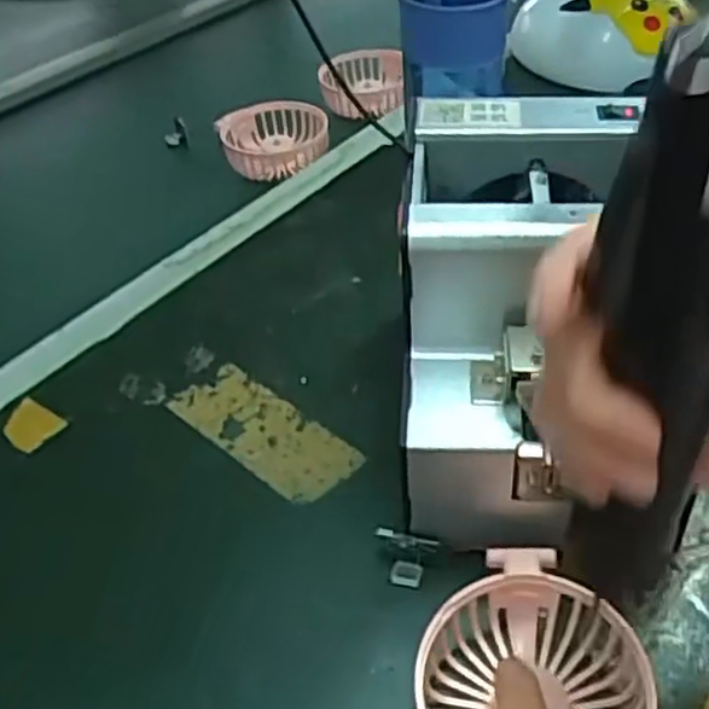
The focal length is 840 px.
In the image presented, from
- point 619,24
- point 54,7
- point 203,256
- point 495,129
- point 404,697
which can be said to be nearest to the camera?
point 404,697

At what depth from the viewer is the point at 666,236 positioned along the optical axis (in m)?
0.215

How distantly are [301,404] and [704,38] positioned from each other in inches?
13.16

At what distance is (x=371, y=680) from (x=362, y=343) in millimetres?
200

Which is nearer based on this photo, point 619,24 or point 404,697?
point 404,697

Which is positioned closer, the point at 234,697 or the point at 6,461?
the point at 234,697

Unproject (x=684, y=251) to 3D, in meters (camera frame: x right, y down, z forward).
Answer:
(0.088, -0.027, 0.217)

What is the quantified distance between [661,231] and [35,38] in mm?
1147

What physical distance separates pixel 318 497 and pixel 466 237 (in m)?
0.162

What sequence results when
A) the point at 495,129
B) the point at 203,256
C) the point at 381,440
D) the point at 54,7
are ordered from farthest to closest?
the point at 54,7
the point at 203,256
the point at 381,440
the point at 495,129

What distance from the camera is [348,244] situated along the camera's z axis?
1.845ft

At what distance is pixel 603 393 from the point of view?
236 mm

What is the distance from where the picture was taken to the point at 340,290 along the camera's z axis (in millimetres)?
537

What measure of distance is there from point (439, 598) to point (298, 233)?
0.285 meters

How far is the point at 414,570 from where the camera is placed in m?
0.394

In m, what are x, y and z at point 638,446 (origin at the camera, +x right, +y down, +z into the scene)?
(0.081, 0.026, 0.237)

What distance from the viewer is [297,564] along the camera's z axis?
408mm

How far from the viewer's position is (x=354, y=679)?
36.6 cm

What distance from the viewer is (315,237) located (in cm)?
57.4

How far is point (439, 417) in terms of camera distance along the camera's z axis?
41.8 cm

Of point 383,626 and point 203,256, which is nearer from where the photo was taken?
point 383,626

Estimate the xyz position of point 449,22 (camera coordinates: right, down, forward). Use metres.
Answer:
(0.061, -0.212, 0.517)

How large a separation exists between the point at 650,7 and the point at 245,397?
493 millimetres
